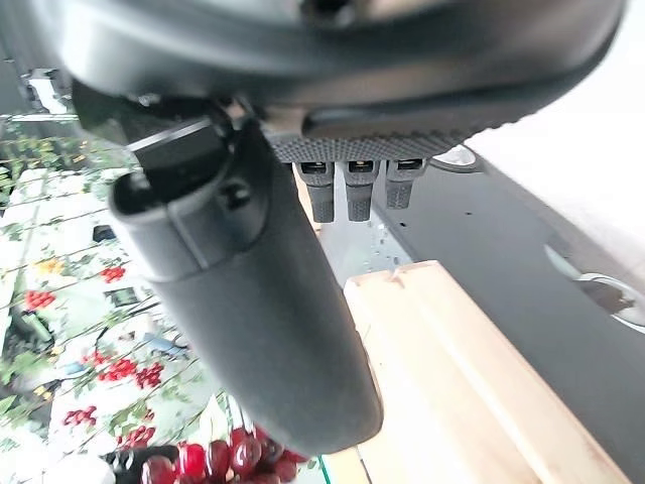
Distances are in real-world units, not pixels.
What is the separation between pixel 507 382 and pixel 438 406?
8.6cm

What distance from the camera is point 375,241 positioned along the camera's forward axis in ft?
1.830

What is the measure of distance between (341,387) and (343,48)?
0.070 m

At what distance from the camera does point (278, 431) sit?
7.5cm

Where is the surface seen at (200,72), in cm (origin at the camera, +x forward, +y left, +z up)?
(4.4, 1.8, 2.6)

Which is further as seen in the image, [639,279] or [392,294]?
[639,279]

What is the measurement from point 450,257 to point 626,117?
377 millimetres

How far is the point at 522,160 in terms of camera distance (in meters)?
0.658

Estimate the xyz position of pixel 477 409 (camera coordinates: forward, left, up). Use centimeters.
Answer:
(28.8, -14.9, -15.3)

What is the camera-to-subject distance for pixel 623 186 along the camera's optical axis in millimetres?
507

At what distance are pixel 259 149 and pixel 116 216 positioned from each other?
0.026 meters

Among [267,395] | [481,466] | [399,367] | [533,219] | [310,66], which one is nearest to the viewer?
[310,66]

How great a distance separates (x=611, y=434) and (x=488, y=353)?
13.6 cm

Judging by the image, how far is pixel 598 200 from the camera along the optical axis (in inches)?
21.42

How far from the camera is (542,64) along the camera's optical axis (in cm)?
4.5

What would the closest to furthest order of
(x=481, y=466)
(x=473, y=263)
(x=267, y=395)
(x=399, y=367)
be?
(x=267, y=395) → (x=481, y=466) → (x=399, y=367) → (x=473, y=263)

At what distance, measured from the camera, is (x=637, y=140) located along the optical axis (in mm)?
483

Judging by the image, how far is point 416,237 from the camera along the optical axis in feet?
1.670

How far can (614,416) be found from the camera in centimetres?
31.6

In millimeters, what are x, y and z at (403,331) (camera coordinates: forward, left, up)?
(346, -95, -93)

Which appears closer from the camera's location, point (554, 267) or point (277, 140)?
point (277, 140)

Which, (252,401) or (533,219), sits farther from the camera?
(533,219)

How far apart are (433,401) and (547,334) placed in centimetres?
20.9
